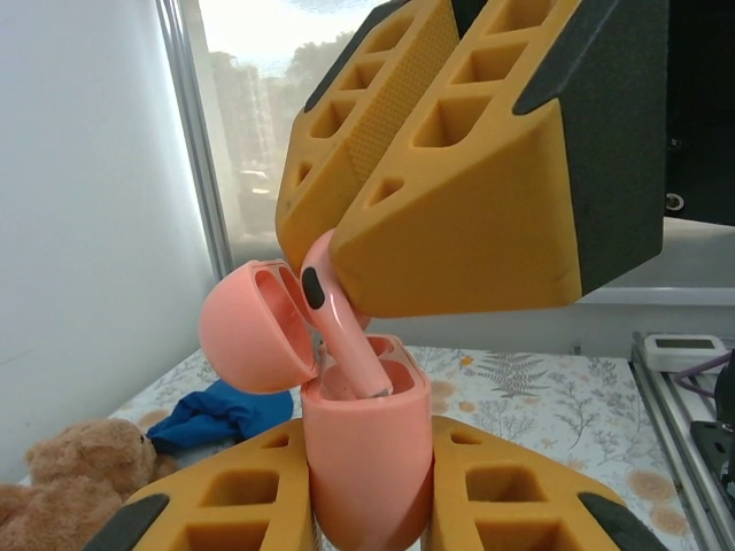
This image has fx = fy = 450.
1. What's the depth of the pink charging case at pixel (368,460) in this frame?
6.6 centimetres
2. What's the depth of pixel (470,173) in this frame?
6.1 centimetres
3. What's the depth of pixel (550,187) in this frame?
6.1 centimetres
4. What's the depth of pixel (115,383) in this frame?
70.6 centimetres
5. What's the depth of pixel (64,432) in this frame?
46.8 centimetres
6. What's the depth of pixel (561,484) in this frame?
6.5 centimetres
